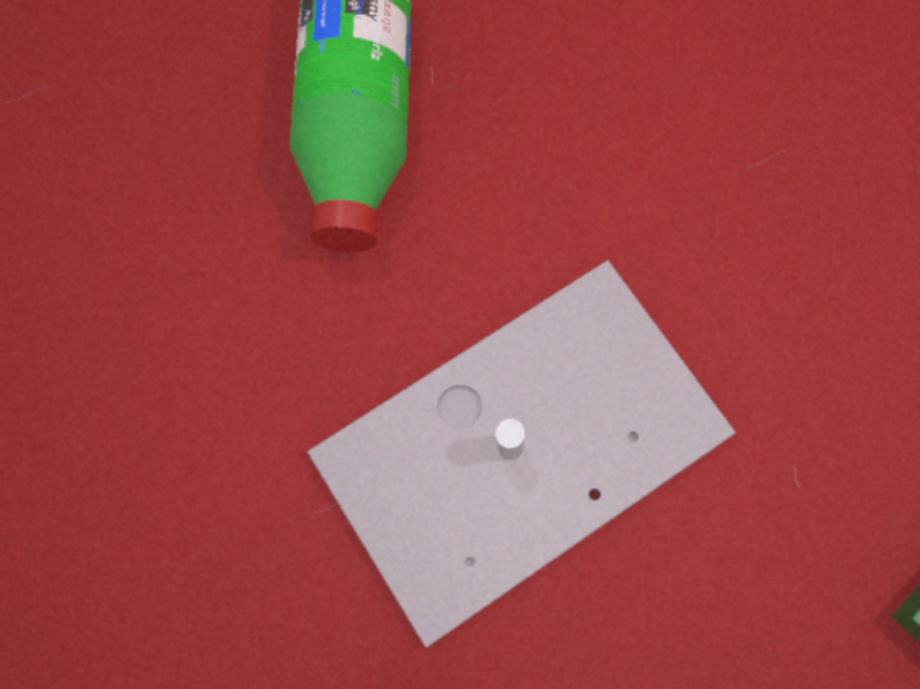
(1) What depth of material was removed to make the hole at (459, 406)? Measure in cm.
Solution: 0.4 cm
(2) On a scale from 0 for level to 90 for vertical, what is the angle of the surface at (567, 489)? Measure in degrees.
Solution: 0°
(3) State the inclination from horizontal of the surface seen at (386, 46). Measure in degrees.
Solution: 46°
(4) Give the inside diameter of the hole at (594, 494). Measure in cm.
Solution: 0.5 cm
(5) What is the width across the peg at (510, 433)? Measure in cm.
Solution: 1.2 cm
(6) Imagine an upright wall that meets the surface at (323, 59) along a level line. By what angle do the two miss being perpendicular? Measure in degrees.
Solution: 18°
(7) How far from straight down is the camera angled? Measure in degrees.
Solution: 16°
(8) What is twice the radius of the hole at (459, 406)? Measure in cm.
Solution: 2.1 cm
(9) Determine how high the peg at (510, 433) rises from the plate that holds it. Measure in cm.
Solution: 3.6 cm
